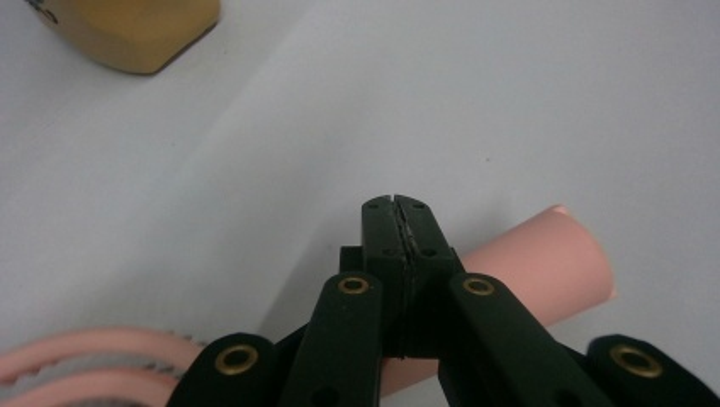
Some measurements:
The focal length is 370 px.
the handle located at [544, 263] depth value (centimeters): 10.7
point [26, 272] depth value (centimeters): 13.1
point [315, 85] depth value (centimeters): 16.6
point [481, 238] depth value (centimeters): 14.1
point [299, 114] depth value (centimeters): 16.0
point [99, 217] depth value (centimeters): 14.0
